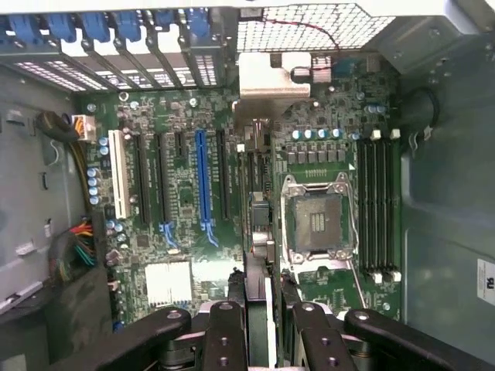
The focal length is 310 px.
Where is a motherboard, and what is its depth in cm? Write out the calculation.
Location: (188, 200)
Edges: (91, 196), (398, 187)
Size in the image = √((398 - 91)² + (196 - 187)²) = 307 px
Actual size ≈ 31.5 cm
Depth = focal length × actual size / size in the image = 310 × 31.5 / 307 = 31.8 cm
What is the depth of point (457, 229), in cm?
24.2
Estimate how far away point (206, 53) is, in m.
0.21
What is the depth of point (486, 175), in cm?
20.6
